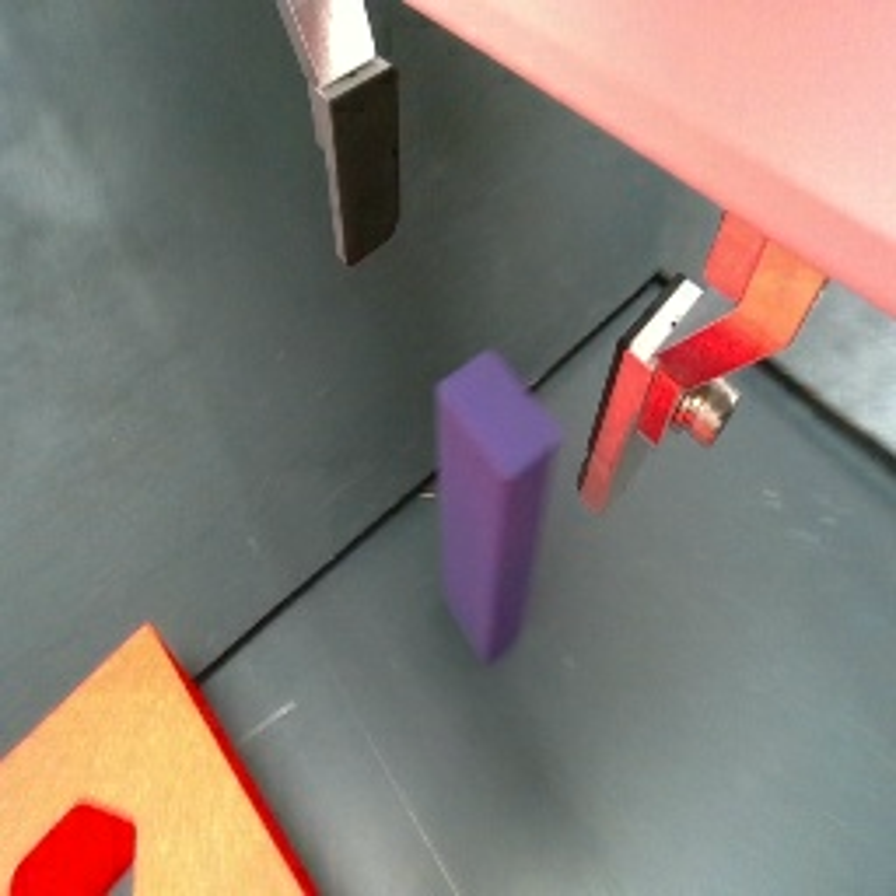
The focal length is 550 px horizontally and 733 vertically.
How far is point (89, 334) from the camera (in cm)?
19.5
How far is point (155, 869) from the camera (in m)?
0.148
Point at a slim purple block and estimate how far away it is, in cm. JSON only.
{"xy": [498, 446], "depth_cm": 15.0}
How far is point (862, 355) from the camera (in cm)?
27.0
